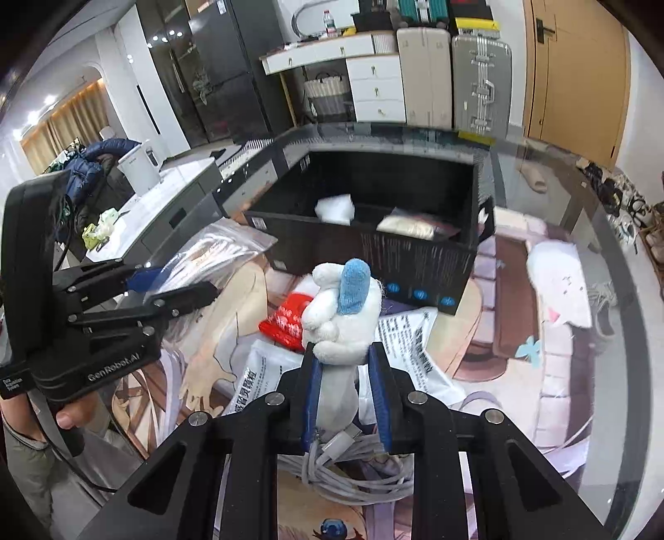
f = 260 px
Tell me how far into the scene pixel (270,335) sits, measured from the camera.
Maybe 0.189 m.
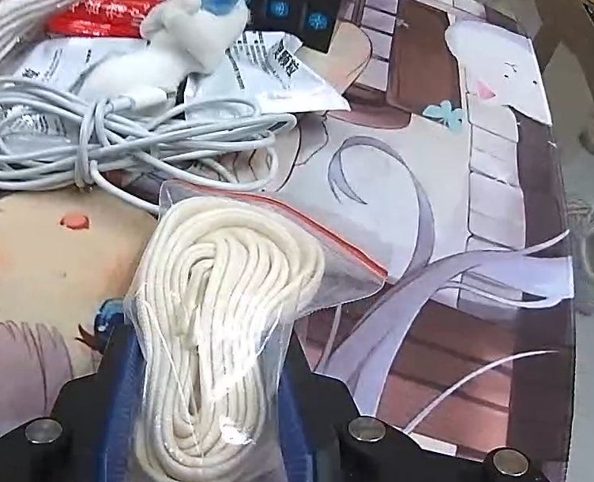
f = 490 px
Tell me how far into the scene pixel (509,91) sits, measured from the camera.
Maybe 0.279 m.
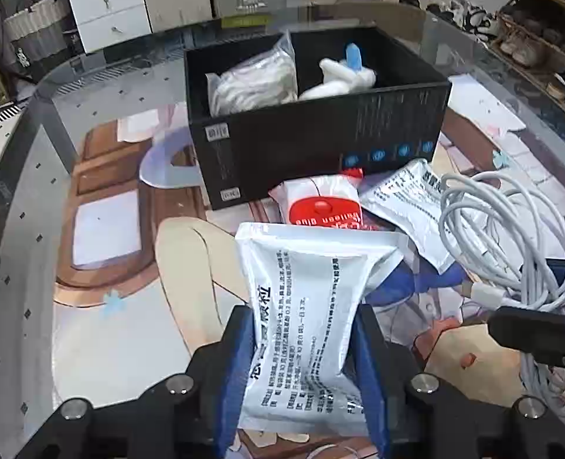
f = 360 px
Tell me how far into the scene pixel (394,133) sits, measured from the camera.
Maybe 0.238 m.
